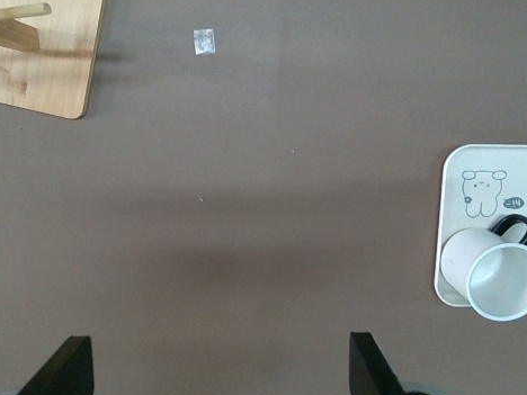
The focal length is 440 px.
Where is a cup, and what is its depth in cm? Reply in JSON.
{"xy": [499, 272], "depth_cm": 57.1}
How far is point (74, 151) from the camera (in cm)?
54.7
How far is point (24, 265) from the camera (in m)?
0.567
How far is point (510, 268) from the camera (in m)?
0.554
